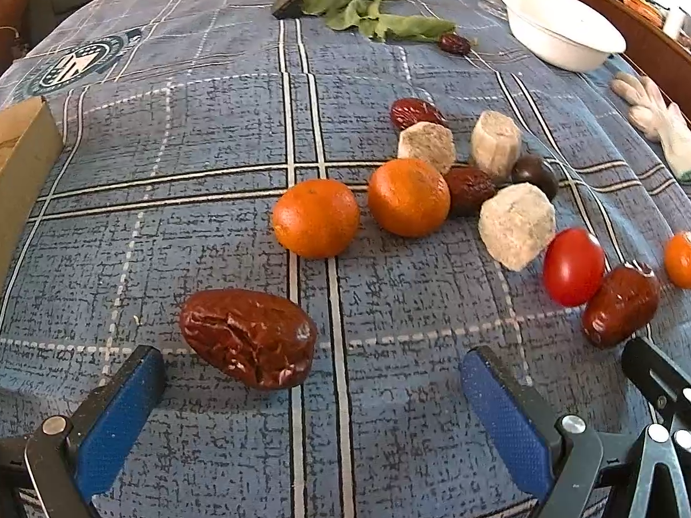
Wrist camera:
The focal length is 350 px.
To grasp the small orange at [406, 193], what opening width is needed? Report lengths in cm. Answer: 3.3
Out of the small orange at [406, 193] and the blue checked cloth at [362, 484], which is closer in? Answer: blue checked cloth
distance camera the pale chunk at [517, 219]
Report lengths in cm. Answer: 11.6
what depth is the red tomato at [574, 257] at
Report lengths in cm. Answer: 10.7
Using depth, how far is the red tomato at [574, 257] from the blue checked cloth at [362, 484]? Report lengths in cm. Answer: 11.1
